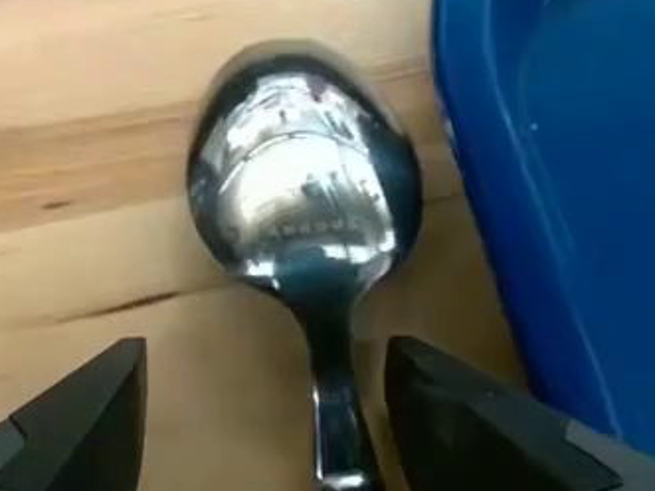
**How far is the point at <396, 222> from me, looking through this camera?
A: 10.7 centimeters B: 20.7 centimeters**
A

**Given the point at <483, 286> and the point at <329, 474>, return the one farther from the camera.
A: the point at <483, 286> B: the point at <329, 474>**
A

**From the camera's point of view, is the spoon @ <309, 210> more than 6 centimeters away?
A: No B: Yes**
B

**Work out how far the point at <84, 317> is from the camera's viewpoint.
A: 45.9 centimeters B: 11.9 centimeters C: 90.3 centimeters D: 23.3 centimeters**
B

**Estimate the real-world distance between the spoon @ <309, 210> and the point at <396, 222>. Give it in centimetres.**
1.4 centimeters.

